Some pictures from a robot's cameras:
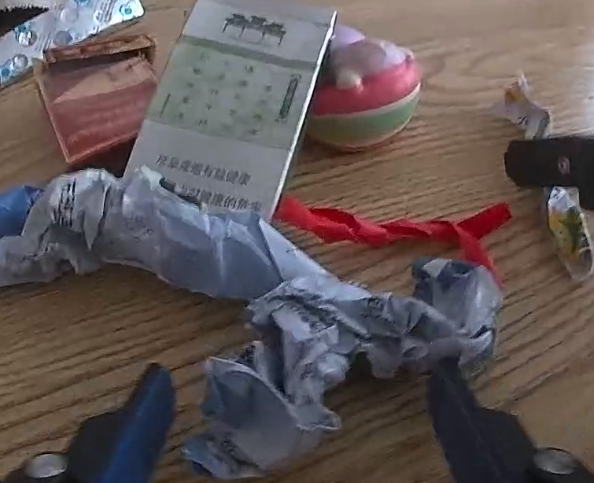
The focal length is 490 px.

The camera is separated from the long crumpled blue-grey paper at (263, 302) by 122 millimetres.
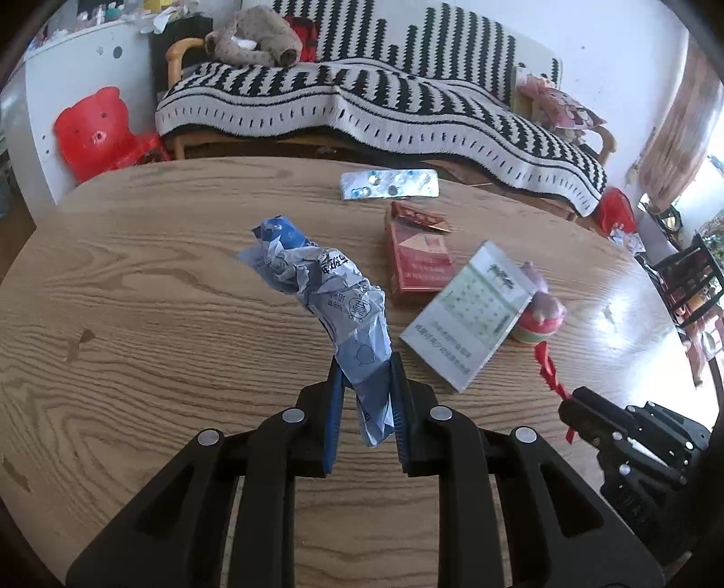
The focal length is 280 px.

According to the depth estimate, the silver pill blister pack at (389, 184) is 284 millimetres from the camera.
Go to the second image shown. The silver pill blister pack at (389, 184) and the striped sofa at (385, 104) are 540 millimetres apart.
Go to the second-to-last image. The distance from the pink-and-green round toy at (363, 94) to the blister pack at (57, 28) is 206 millimetres.
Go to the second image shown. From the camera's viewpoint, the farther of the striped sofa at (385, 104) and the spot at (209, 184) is the striped sofa at (385, 104).
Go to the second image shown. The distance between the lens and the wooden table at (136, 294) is 175 millimetres.
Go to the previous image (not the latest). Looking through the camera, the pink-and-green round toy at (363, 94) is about 175 millimetres away.
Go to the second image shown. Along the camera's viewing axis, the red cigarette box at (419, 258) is 209 millimetres out.
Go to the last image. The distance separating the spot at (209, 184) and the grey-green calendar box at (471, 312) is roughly 304 millimetres.
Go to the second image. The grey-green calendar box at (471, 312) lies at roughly 180 millimetres from the camera.
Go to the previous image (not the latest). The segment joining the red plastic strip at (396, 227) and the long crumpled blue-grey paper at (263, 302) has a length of 66 millimetres.
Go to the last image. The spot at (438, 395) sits 171 millimetres from the camera.
